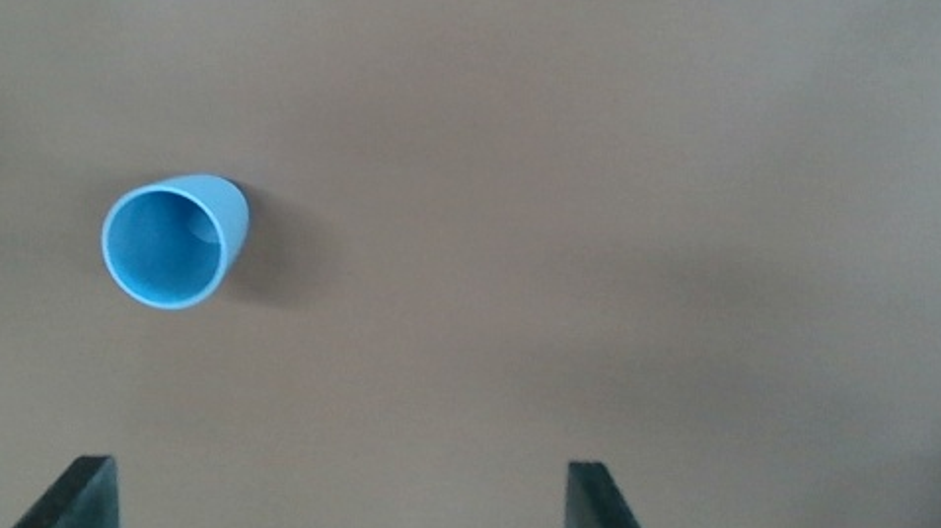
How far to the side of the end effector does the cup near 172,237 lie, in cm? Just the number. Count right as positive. -14.9
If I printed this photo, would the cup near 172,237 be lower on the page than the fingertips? no
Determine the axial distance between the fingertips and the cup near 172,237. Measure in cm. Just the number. 38.8
